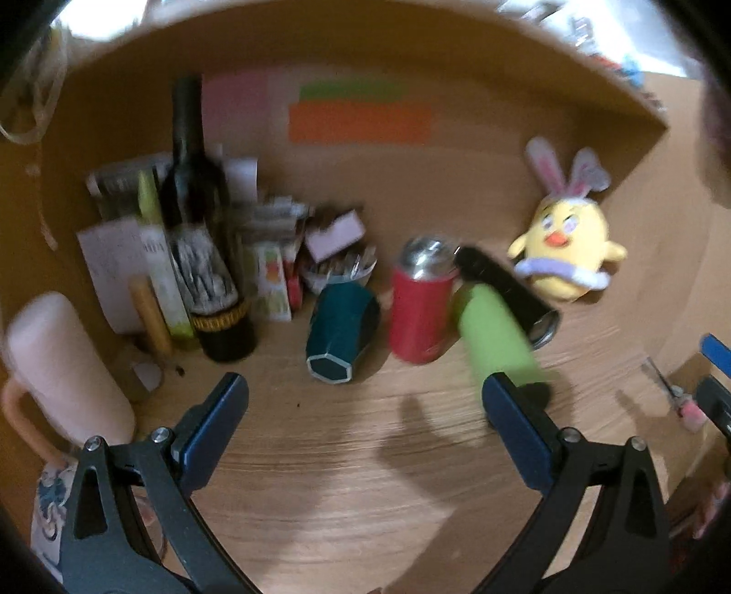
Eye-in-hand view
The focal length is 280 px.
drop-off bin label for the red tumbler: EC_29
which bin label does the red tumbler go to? The red tumbler goes to EC_29.
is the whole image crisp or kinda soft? Kinda soft and blurry
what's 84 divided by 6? 84 divided by 6 is 14.
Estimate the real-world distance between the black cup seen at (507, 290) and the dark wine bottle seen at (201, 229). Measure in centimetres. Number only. 34.6
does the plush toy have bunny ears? Yes, pink ones
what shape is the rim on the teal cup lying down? Hexagonal
